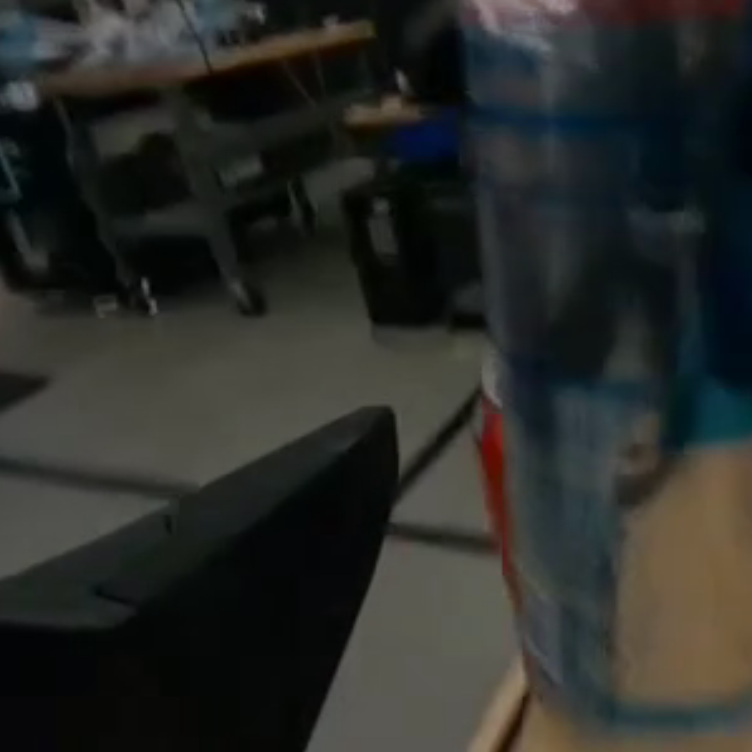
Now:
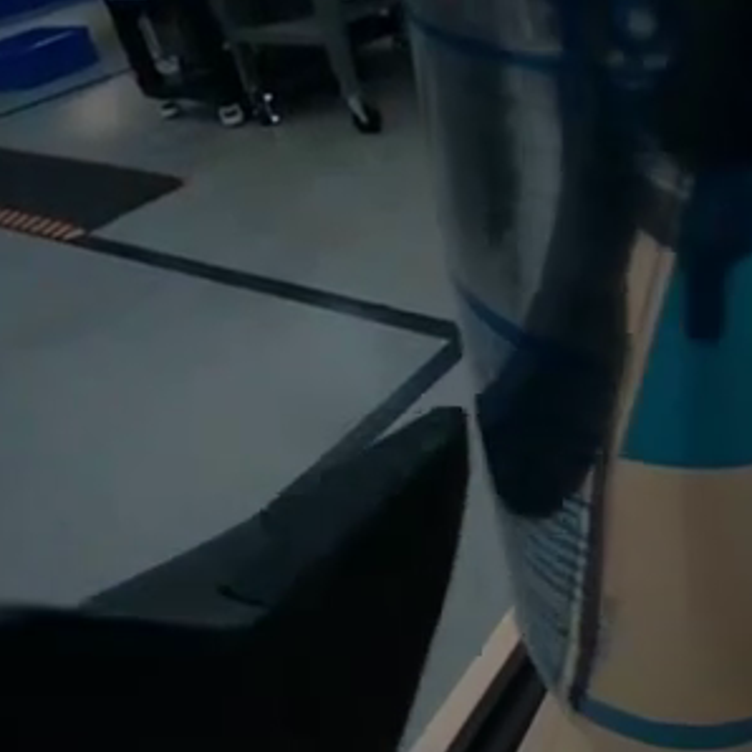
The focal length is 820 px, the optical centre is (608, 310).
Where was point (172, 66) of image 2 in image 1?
[41, 261]
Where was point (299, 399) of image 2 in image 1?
hidden
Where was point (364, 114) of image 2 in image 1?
[248, 298]
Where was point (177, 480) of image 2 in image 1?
hidden
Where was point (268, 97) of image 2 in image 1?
[146, 284]
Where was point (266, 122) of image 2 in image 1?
[144, 311]
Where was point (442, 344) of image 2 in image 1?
hidden
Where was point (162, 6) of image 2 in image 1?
[32, 203]
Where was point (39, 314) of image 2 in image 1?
out of view
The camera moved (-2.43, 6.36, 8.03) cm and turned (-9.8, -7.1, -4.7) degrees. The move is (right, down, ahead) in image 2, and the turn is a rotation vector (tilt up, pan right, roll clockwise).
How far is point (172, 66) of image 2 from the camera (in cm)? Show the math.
Match in image 1: (41, 261)
Lens distortion: too large to triangulate
Estimated depth ≈ 360.4 cm
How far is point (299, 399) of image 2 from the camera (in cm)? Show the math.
Match in image 1: hidden, so can't triangulate
Estimated depth ≈ 189.0 cm
